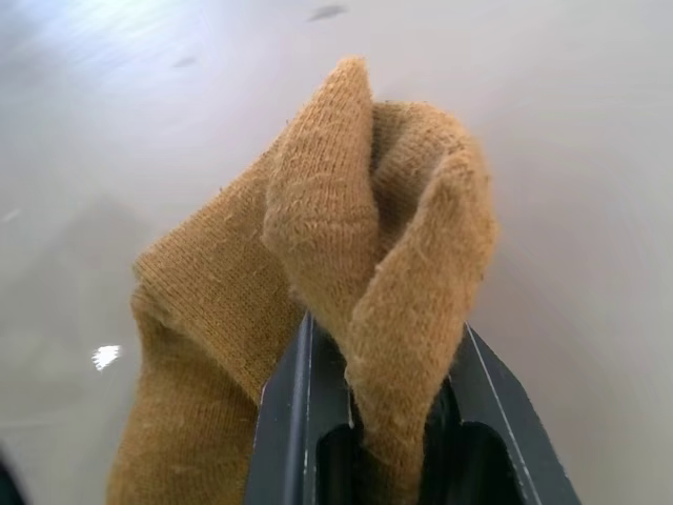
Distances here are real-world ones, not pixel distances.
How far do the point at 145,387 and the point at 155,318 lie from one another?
0.053ft

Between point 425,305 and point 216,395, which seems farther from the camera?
point 216,395

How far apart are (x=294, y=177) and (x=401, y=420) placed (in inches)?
1.67

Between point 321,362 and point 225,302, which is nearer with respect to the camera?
point 321,362

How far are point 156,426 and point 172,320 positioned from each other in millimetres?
22

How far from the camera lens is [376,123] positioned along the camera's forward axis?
0.09 metres

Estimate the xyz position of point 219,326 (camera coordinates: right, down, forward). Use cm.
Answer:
(-2.4, 1.6, 8.9)

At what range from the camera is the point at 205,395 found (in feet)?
0.29

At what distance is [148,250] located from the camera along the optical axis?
9.6cm

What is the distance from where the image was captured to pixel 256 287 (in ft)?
0.30

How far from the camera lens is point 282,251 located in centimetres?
7.2

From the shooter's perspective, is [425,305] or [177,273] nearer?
[425,305]

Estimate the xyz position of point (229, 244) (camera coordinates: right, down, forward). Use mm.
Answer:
(-23, -2, 95)

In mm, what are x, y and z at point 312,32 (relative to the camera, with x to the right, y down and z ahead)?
(-7, -84, 158)

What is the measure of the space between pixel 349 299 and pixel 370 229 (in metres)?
0.01

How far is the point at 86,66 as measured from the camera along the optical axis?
193mm

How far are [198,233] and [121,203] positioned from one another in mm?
71

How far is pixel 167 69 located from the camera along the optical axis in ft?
0.57

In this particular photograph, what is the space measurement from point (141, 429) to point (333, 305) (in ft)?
0.18

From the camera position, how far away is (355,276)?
6.6 centimetres

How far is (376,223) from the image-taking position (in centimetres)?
7.2
